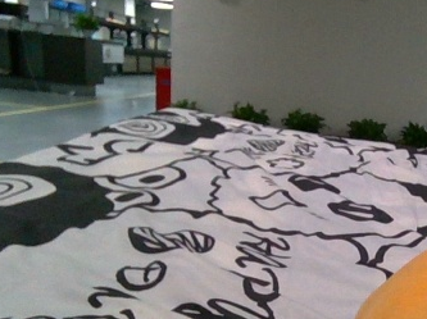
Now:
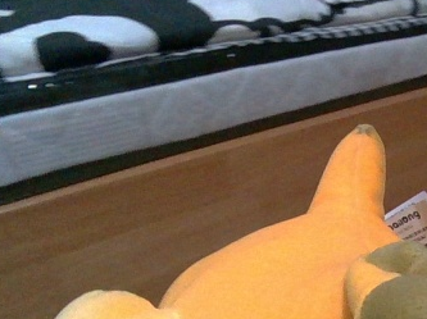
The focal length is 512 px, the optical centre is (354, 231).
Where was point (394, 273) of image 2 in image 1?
moved
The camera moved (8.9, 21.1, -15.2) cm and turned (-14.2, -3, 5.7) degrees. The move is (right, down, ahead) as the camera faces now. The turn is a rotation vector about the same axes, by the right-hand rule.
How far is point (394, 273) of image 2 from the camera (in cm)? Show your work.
Same point in image 1: it moved, so can't triangulate
Depth by eye ≈ 10.4 cm
